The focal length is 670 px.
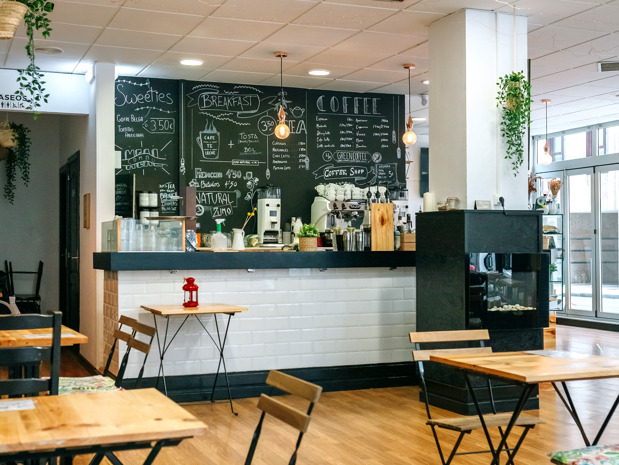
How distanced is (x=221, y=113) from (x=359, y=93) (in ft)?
6.04

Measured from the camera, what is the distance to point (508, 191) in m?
5.42

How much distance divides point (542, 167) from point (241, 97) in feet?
20.2

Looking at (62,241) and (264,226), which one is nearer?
(264,226)

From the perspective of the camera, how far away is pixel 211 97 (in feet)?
25.8

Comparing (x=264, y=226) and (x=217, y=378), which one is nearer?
(x=217, y=378)

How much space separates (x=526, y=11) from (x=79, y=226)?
218 inches

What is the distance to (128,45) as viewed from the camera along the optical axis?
6.34 m

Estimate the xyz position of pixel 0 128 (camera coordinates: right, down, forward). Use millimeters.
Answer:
(-3950, -1328, 8602)

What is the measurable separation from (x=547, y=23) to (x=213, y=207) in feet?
13.3

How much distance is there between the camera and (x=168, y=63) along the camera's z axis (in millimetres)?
7000

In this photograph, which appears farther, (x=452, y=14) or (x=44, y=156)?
(x=44, y=156)

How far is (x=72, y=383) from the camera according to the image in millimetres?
3662

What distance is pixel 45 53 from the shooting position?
6.57m

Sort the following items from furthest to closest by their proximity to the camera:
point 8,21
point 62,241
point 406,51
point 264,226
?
point 62,241
point 264,226
point 406,51
point 8,21

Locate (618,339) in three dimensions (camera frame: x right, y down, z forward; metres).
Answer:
(4.20, 1.46, 9.16)

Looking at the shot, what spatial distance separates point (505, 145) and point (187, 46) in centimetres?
309

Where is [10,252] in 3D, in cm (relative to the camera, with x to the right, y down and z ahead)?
(-446, 29, 1002)

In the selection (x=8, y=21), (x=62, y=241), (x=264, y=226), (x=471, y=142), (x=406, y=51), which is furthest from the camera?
(x=62, y=241)

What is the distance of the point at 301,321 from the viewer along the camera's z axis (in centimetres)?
598

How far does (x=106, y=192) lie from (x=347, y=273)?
2745mm

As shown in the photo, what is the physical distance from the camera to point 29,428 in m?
1.78

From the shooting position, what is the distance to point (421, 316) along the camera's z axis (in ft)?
18.2
